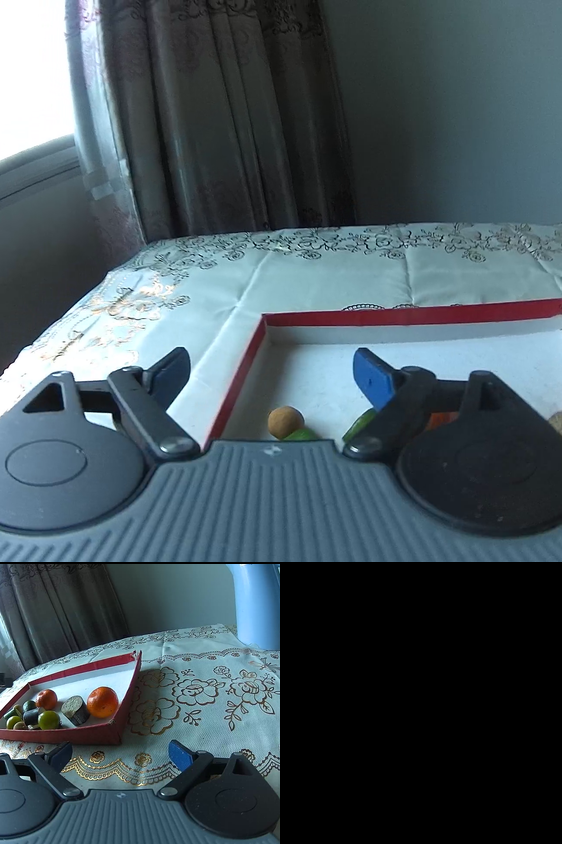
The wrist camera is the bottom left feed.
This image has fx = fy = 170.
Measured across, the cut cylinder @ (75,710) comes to 3 centimeters.
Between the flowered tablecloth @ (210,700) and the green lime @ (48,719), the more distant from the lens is the green lime.
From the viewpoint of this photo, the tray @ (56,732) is 19 centimeters away.
